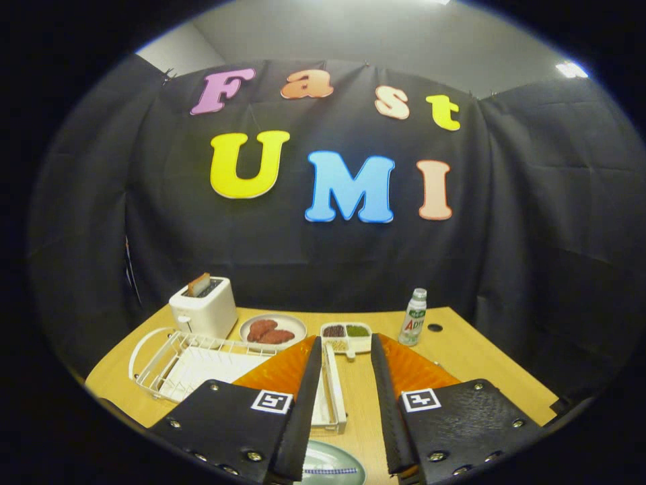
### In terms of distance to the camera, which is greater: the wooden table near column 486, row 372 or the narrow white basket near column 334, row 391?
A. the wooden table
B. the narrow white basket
A

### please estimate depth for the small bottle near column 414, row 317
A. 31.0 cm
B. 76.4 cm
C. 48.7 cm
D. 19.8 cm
C

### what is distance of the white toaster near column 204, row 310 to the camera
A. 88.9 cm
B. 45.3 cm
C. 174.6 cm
B

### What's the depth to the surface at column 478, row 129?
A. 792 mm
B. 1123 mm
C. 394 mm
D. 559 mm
A

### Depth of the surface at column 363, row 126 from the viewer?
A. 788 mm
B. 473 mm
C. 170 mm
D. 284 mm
A

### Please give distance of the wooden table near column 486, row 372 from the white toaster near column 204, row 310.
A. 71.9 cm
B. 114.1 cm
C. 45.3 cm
A

